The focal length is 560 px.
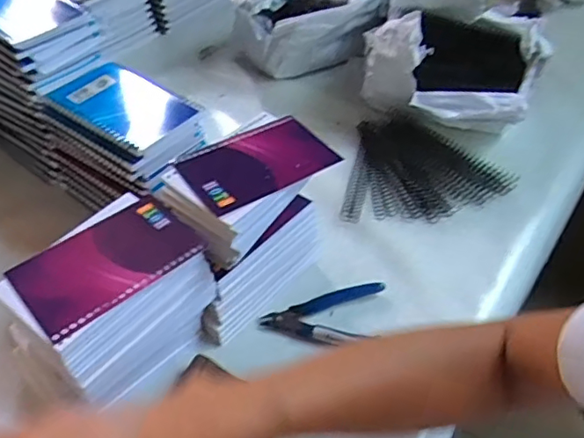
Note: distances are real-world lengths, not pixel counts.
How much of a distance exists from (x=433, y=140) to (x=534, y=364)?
380 millimetres

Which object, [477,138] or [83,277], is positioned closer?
[83,277]

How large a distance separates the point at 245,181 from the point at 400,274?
19.3 cm

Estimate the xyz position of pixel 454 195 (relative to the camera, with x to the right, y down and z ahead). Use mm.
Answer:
(180, -26, 635)

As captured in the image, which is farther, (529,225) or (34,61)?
(529,225)

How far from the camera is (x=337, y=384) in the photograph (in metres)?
0.319

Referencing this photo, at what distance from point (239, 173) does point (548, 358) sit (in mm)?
262

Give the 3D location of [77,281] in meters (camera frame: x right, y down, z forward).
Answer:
(-0.155, 0.045, 0.399)

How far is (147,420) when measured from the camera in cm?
27.5

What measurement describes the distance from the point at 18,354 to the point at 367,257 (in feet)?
1.064

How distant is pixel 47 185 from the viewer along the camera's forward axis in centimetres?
60.1

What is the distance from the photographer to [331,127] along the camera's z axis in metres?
0.705

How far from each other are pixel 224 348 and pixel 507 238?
32.0 cm

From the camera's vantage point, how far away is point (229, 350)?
0.483 m

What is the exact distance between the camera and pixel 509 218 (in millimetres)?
618

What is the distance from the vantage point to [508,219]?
0.616 m

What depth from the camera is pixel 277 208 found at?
454 mm

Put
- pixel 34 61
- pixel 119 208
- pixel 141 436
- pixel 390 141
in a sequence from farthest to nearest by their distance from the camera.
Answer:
pixel 390 141 → pixel 34 61 → pixel 119 208 → pixel 141 436

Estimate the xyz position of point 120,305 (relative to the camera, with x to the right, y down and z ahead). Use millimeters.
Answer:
(-121, 61, 389)

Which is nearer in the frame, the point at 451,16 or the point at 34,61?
the point at 34,61

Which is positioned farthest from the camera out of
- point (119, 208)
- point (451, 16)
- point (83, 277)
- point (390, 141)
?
point (451, 16)

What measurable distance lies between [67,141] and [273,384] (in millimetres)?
357

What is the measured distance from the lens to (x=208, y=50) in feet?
2.655
